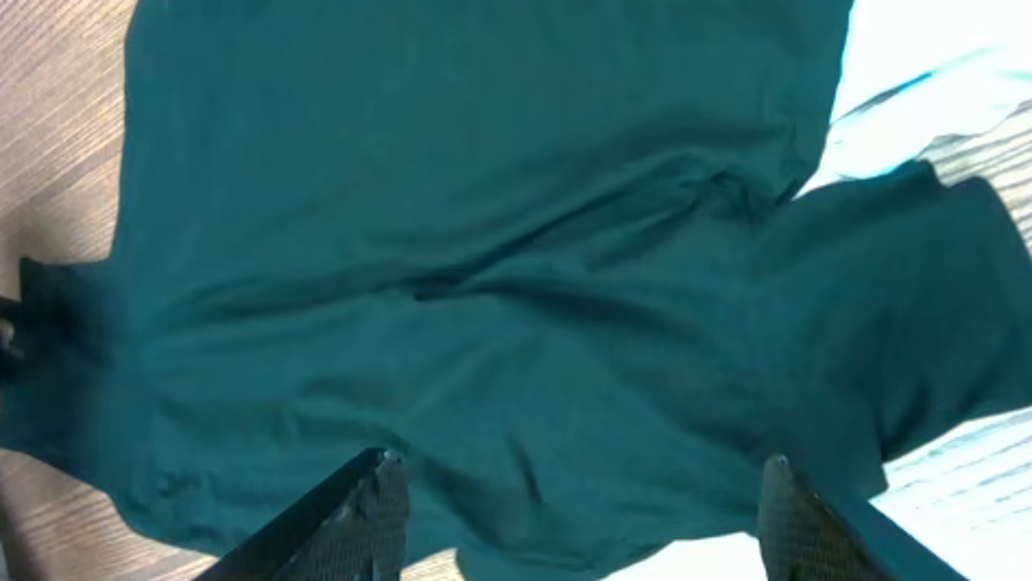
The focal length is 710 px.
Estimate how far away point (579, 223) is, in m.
0.39
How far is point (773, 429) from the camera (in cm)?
36.5
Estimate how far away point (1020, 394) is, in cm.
34.0
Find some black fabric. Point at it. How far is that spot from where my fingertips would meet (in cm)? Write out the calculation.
Where the fingertips would meet: pixel (579, 489), depth ~ 9.5 cm
Black fabric: pixel (472, 261), depth ~ 40.9 cm
Ahead = object depth - fingertip depth = 40.9 - 9.5 = 31.4 cm
Right of the fingertips ~ -6.2 cm
Down from the fingertips ~ -1.6 cm
Straight-line distance = sqrt(ahead**2 + right**2 + down**2) = sqrt(31.4**2 + (-6.2)**2 + (-1.6)**2) = 32.0 cm
